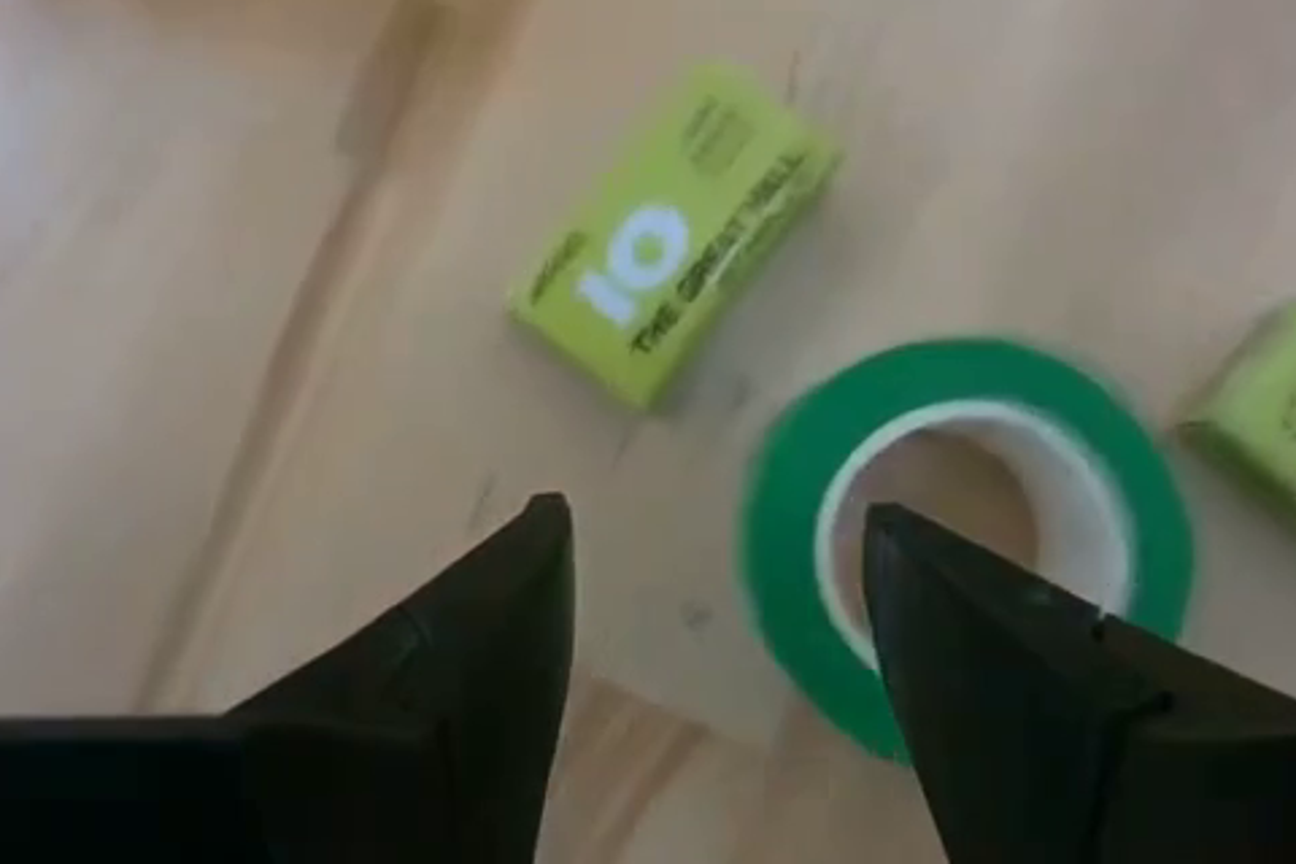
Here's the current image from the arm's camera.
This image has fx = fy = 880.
The estimate for the length of the lime-green staple box located at 727,163 is 5.4 centimetres.
The span of the lime-green staple box located at 727,163 from edge to edge is 2.9 centimetres.
The distance from the camera to the lime-green staple box located at 727,163 is 14.4 centimetres.
